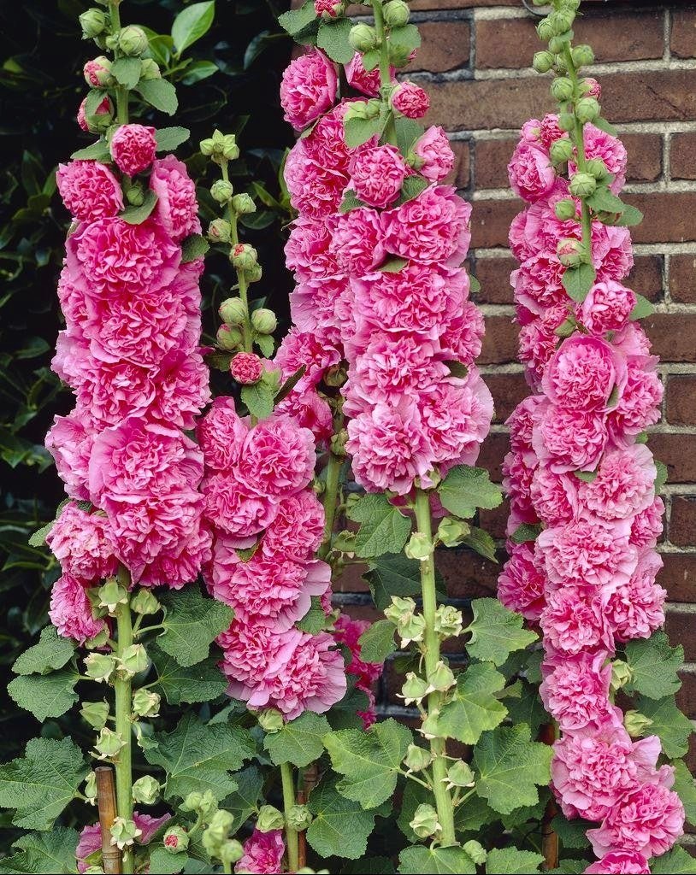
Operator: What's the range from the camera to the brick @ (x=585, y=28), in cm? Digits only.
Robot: 190
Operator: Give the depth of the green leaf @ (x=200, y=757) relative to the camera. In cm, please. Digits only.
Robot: 156
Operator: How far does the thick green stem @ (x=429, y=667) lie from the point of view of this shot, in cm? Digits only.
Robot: 152
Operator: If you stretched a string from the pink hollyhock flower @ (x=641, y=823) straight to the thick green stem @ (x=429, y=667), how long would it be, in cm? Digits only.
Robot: 25
